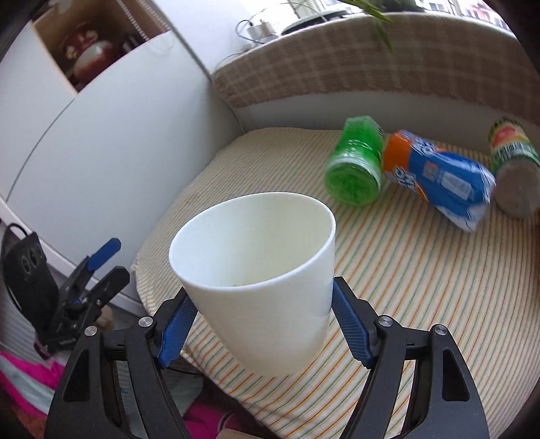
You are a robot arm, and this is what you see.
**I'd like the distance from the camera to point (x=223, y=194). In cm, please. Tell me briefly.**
37.1 cm.

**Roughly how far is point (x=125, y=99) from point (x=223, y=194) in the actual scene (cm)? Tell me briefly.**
I get 34.8 cm.

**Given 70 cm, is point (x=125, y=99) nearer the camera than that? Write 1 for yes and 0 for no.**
1

